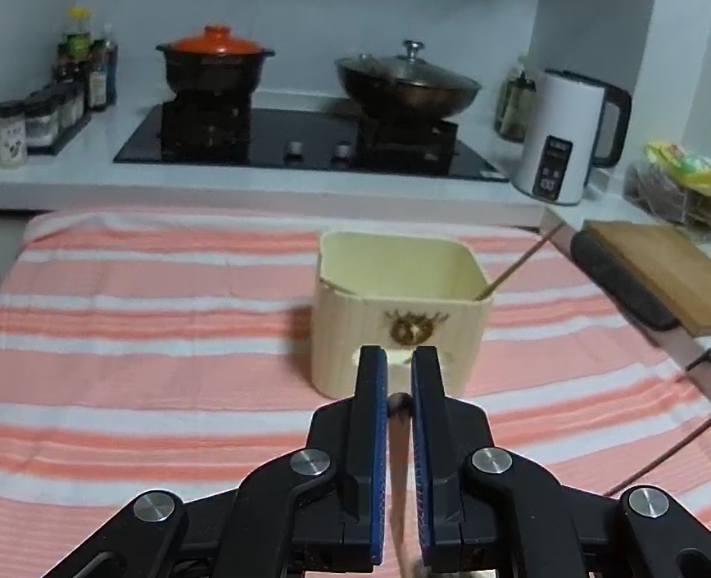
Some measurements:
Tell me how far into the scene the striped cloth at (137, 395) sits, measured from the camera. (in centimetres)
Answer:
44.7
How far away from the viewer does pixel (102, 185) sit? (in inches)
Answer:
27.9
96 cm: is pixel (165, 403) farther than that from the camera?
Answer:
no
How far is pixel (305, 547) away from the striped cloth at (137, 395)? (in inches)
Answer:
17.2
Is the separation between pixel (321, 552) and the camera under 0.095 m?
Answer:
yes
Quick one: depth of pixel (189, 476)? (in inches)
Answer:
15.2
